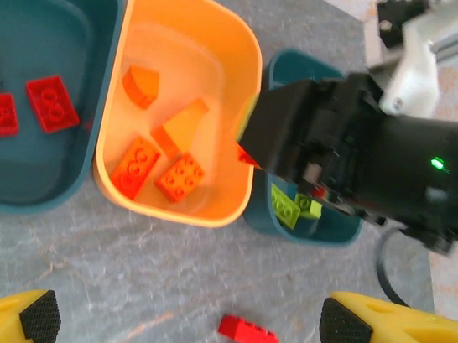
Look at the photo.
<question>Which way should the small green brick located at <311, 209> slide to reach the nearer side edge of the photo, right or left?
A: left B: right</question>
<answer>B</answer>
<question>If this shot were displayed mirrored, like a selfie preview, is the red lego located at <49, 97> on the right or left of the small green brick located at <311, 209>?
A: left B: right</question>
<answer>B</answer>
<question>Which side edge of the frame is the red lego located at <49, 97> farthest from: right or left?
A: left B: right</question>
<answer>B</answer>
